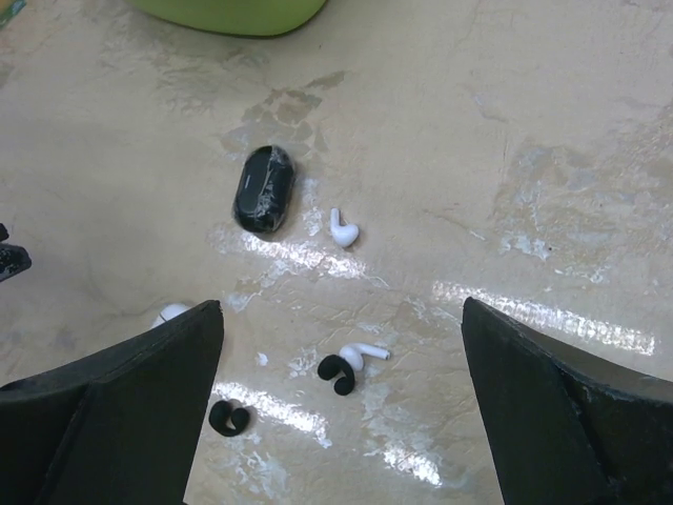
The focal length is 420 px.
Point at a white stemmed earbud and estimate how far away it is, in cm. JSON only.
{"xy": [344, 234], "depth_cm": 28.2}
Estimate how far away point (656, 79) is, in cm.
26.1
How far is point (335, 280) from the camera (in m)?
0.289
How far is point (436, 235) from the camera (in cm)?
27.6
